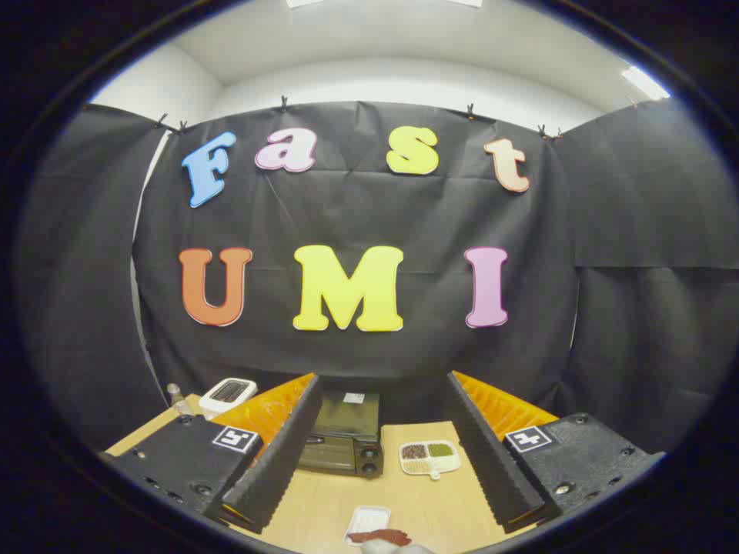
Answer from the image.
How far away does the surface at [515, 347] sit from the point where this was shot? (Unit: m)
0.738
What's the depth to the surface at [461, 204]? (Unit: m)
0.777
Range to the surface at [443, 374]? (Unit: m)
0.747
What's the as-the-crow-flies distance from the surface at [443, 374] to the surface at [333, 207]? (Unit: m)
0.739
